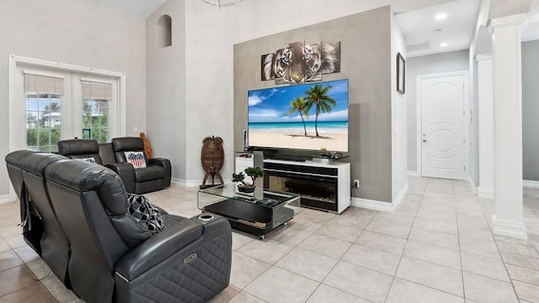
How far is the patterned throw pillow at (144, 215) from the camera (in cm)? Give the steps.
Edges: (127, 195), (164, 227)
Physical span ~ 29.6 cm
Apparent span = sqrt((164 - 127)**2 + (227 - 195)**2) = 49 px
Focal length ~ 270 px
Distance from the camera = focal length * physical span / apparent span = 270 * 29.6 / 49 = 163.1 cm
